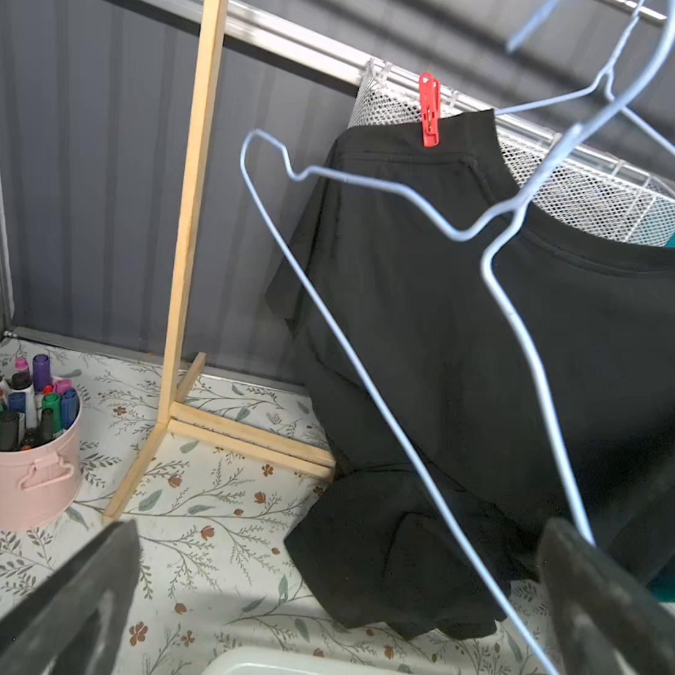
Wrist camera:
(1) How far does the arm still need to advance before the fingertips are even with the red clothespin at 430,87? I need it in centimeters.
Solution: Roughly 32.8 cm.
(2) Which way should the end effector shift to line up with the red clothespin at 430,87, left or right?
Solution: That's right.
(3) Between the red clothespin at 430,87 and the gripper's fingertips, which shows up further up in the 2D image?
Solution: In the 2D image, the red clothespin at 430,87 appears further up.
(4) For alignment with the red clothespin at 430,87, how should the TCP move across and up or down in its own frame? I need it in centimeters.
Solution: It's 8.1 cm right and 8.6 cm up.
